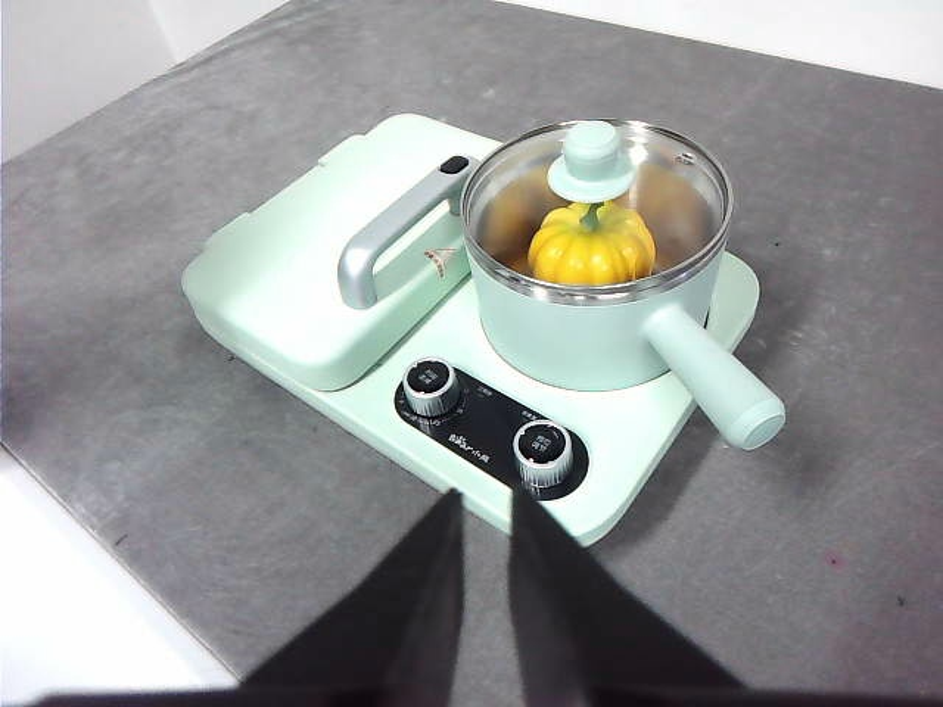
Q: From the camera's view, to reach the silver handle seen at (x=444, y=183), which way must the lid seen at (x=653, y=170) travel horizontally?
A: left
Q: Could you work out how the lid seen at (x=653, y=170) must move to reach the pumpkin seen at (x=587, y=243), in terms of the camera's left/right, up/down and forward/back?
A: 42mm to the left, then 46mm down, then 1mm forward
